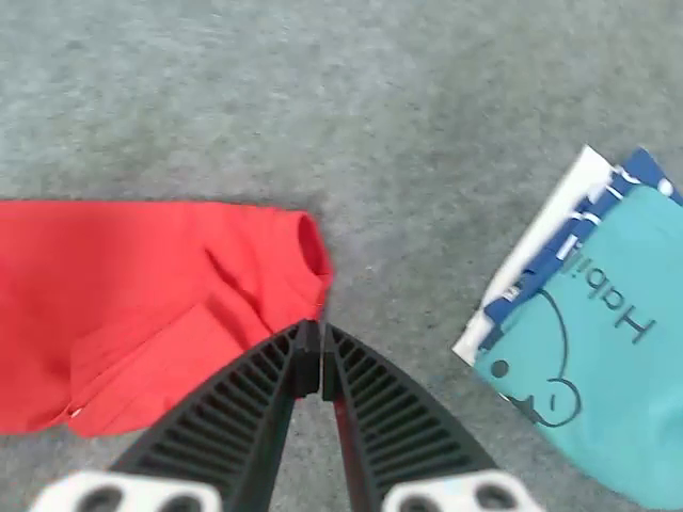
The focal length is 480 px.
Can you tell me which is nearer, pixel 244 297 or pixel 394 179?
pixel 244 297

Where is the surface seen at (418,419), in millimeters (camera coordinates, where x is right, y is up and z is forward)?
(13, -32, 93)

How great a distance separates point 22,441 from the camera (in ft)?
0.97

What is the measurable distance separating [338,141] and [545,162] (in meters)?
0.15

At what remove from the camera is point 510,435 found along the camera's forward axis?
0.32 meters

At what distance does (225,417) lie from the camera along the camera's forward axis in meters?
0.09

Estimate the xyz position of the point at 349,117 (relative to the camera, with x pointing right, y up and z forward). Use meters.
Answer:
(-0.001, 0.099, 0.342)

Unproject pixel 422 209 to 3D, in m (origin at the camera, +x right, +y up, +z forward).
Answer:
(0.049, 0.033, 0.334)

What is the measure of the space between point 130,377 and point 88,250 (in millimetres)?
90

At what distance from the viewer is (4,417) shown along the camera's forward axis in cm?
28.9

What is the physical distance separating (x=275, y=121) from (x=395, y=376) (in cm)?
26.8

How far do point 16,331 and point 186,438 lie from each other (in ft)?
0.92

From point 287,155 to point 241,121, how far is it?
1.57 inches

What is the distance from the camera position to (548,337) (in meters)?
0.28

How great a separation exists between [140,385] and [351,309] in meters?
0.14

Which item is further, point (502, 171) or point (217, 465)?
point (502, 171)

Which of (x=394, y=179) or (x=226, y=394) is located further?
(x=394, y=179)

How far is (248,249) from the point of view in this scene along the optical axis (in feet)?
0.96

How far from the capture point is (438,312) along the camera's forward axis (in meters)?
0.33

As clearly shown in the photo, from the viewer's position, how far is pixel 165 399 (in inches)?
11.29

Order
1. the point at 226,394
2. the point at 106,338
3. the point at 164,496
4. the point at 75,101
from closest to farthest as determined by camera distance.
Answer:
the point at 164,496 → the point at 226,394 → the point at 106,338 → the point at 75,101

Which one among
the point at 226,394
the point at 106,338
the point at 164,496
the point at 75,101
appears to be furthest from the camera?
the point at 75,101

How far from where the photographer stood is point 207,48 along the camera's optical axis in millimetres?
342
